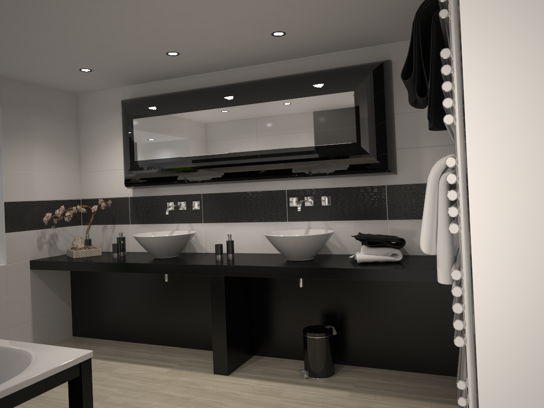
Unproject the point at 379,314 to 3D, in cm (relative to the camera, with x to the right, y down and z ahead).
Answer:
(82, 97, 361)

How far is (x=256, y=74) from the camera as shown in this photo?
420cm

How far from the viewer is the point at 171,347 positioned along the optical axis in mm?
4350

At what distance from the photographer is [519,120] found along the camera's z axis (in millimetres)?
704

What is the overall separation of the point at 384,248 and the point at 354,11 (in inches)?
64.4

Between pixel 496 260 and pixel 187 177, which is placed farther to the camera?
pixel 187 177

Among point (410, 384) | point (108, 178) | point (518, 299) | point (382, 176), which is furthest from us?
point (108, 178)

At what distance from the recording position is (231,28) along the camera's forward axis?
3.27 metres

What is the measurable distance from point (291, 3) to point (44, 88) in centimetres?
297

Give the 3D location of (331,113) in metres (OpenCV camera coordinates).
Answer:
(0.47, -0.58, 3.66)

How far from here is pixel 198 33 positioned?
3333mm

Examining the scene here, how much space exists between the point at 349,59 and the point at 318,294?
1932 millimetres

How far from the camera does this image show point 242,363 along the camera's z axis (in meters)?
3.82

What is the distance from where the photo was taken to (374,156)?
356 cm

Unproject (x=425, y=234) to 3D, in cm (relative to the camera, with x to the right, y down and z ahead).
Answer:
(35, 11, 109)

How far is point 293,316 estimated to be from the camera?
3.88m

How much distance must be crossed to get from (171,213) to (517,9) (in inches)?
163

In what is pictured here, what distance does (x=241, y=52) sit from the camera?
382 cm

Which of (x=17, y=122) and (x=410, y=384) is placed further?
(x=17, y=122)

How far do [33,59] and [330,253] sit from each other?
287 cm

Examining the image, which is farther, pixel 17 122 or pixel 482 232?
pixel 17 122

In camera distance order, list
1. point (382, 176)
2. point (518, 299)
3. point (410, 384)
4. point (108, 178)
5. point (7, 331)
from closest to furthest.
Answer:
point (518, 299) → point (410, 384) → point (382, 176) → point (7, 331) → point (108, 178)

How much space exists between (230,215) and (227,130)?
794 millimetres
